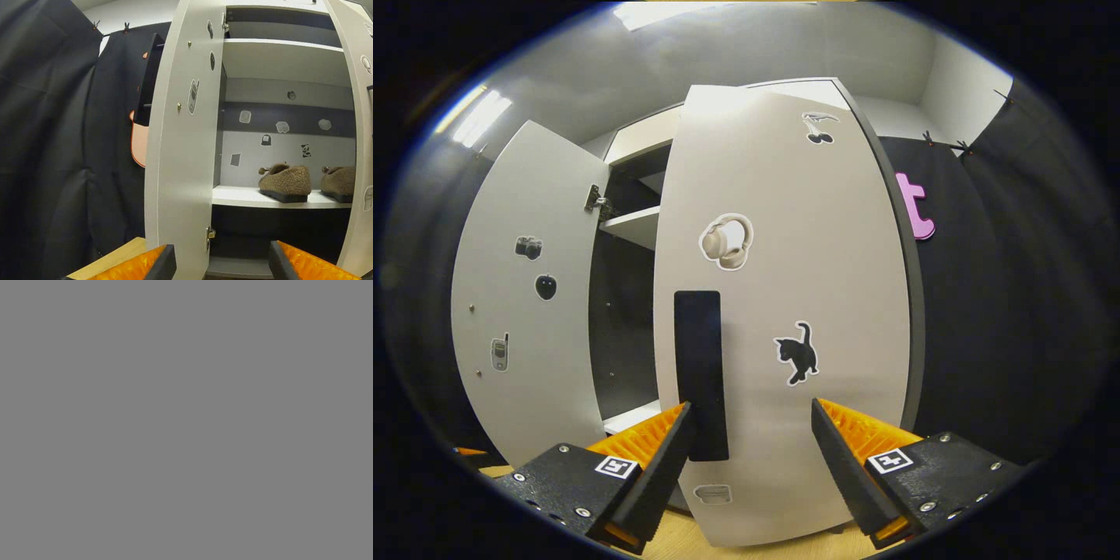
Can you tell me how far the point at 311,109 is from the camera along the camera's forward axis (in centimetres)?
62.6

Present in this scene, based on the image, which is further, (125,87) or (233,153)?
(125,87)

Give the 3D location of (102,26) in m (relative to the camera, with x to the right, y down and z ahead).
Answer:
(-0.679, -0.968, 1.202)

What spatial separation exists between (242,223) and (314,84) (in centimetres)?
65.2

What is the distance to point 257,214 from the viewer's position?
2.059ft

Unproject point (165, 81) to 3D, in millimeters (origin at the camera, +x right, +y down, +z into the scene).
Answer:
(-24, -71, 207)

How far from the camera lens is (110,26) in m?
1.228

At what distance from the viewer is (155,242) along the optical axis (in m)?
0.185

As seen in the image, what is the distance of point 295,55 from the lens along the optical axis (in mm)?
499

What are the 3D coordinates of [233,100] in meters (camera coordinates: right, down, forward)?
(0.164, -0.162, 0.702)

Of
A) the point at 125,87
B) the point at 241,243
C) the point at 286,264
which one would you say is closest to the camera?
the point at 286,264

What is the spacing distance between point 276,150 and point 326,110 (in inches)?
10.46

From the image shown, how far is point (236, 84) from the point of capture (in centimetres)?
70.2

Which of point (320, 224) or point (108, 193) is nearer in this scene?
point (320, 224)

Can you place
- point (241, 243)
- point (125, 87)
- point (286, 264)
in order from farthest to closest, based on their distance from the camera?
point (125, 87) > point (241, 243) > point (286, 264)

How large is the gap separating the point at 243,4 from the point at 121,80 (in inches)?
33.08

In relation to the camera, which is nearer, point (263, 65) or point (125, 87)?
point (263, 65)

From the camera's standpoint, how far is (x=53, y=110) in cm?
82.2

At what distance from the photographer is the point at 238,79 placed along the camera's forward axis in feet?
2.300

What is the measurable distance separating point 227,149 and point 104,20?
1.438 m

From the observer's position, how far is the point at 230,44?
1.706ft

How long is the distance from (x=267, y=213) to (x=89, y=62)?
125.4 centimetres

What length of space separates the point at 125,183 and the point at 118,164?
0.402ft
